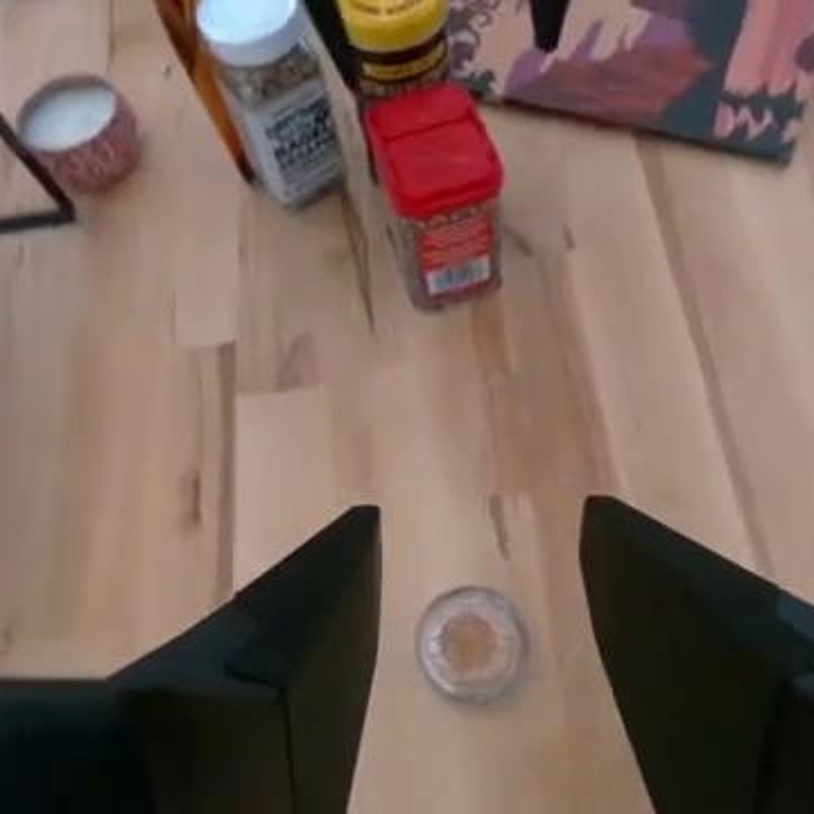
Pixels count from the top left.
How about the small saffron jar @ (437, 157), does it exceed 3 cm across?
yes
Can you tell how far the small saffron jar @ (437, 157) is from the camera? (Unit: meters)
Relative to the camera, the small saffron jar @ (437, 157) sits at a depth of 0.30 m.
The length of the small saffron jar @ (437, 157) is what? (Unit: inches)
The overall length of the small saffron jar @ (437, 157) works out to 4 in.
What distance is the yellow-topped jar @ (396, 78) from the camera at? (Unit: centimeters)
The range from the camera to the yellow-topped jar @ (396, 78) is 33 cm.
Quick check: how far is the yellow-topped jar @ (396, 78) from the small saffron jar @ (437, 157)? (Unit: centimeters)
The straight-line distance between the yellow-topped jar @ (396, 78) and the small saffron jar @ (437, 157) is 5 cm.
